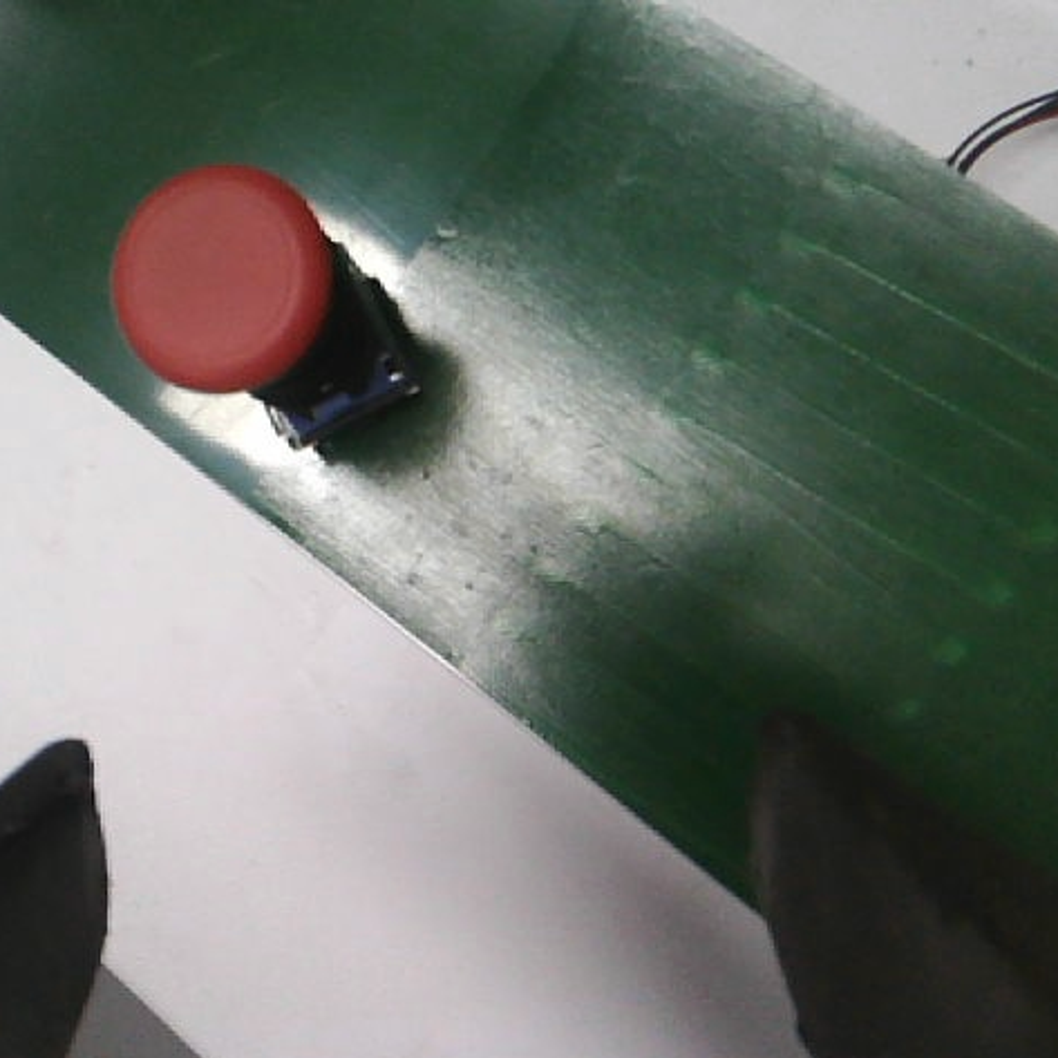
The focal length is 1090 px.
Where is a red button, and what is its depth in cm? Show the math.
Position in the image: (227, 256)
Edges: (222, 166), (222, 390)
Apparent size = 390 - 166 = 224 px
Real size ~ 3.1 cm
Depth = focal length * real size / apparent size = 1090 * 3.1 / 224 = 15.1 cm
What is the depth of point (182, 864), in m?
0.322
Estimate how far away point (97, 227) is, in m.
0.252
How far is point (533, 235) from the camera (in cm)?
23.4
